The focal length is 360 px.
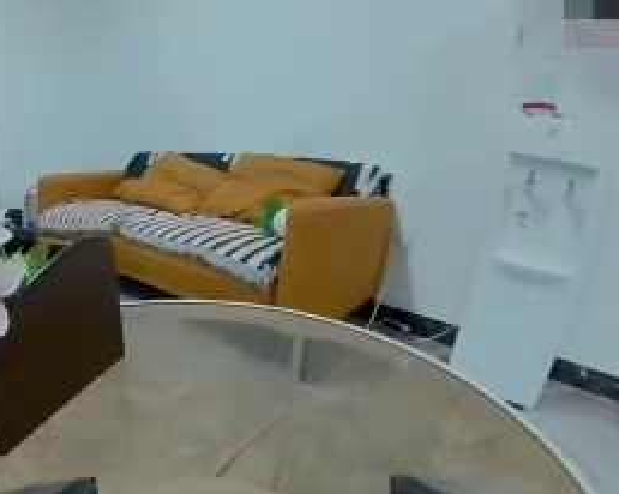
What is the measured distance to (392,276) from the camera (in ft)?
5.255

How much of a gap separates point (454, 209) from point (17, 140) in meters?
2.944

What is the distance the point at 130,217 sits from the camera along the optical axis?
58.23 inches

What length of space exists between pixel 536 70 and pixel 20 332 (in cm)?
133.3

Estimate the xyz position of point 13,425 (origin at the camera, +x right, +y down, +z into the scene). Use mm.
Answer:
(-206, 120, 182)

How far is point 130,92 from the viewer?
2.217m

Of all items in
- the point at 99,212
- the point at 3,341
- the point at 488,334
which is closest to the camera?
the point at 3,341

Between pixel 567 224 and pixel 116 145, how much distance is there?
263.0 cm

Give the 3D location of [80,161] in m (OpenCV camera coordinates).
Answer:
(-1.877, -0.773, 2.680)

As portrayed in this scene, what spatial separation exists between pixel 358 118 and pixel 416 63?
321 millimetres

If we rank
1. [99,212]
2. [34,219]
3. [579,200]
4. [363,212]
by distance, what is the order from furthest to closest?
[34,219]
[99,212]
[363,212]
[579,200]

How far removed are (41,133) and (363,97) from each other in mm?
2449

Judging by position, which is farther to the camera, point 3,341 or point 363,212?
point 363,212

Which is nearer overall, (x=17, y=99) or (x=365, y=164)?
(x=365, y=164)

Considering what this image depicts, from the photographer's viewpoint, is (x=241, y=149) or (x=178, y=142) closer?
(x=241, y=149)

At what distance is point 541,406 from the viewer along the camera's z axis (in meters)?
1.144

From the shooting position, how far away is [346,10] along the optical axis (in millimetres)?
1486

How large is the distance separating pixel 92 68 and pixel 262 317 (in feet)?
9.505

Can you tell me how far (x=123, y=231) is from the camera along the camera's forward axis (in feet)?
4.365

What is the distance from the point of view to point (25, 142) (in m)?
2.282

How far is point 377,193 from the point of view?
4.973 ft

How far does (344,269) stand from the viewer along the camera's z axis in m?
1.216

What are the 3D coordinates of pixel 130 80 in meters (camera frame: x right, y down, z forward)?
(-1.153, -1.159, 2.197)
